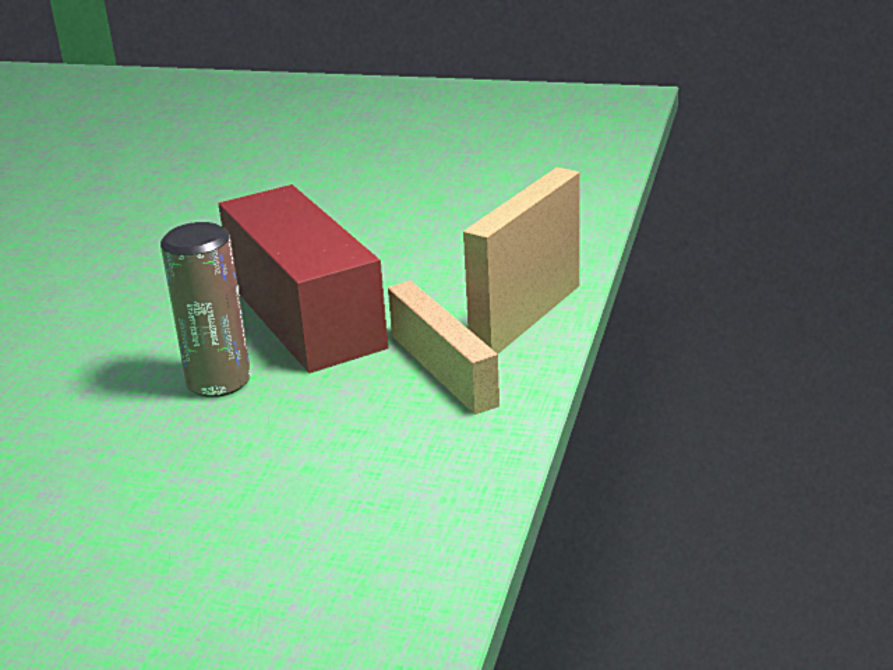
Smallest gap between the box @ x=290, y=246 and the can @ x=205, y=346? 4.1 cm
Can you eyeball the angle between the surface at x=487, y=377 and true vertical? 0 deg
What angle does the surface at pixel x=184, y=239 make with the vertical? 90 deg
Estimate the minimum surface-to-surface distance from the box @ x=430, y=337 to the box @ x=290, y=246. 1.2 cm
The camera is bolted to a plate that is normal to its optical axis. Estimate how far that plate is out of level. 60 deg
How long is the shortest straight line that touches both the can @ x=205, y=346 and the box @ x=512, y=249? 18.1 cm
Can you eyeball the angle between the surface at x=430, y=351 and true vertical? 0 deg
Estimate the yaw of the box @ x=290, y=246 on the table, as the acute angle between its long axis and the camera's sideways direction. 62 deg
